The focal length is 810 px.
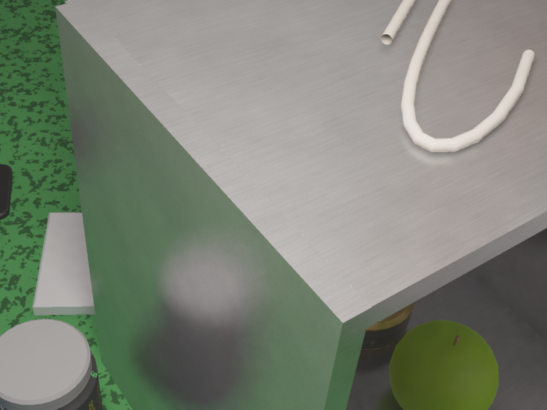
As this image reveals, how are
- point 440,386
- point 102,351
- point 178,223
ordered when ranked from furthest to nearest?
point 102,351 → point 440,386 → point 178,223

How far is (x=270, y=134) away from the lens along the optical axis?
372 millimetres

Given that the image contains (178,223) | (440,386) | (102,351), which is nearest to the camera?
(178,223)

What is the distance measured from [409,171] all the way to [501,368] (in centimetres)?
36.8

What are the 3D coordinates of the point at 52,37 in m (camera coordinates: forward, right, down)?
(0.995, -0.272, -0.206)

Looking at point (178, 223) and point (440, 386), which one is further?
point (440, 386)

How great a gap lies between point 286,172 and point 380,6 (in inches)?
6.23

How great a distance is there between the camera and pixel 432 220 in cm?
33.9

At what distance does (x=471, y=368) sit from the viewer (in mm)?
581

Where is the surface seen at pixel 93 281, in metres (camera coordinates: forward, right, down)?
(0.589, -0.131, 0.056)

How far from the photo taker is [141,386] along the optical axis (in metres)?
0.583

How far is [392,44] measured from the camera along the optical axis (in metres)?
0.435

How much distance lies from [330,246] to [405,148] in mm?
75

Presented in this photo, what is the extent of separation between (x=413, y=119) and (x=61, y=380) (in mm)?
276

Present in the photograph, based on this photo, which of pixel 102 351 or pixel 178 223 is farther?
pixel 102 351

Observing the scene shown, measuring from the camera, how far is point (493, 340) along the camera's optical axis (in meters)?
0.691

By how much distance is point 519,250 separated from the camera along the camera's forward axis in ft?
2.236

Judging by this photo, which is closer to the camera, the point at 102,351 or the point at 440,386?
the point at 440,386

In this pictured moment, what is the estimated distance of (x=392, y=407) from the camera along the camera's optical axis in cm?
63.6

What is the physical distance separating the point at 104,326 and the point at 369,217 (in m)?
0.332

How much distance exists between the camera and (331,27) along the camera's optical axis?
44.3 centimetres

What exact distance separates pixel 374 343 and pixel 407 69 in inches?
12.12

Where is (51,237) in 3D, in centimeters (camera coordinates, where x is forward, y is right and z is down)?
(73.8, -20.2, 2.9)
